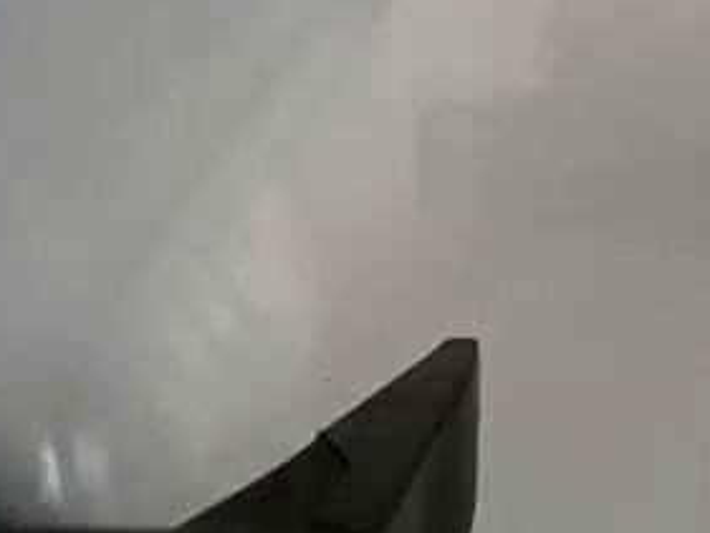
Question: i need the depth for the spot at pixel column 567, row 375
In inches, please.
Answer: 8.3 inches or so.

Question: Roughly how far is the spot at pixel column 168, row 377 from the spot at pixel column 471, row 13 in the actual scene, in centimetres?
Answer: Roughly 13.1 centimetres.

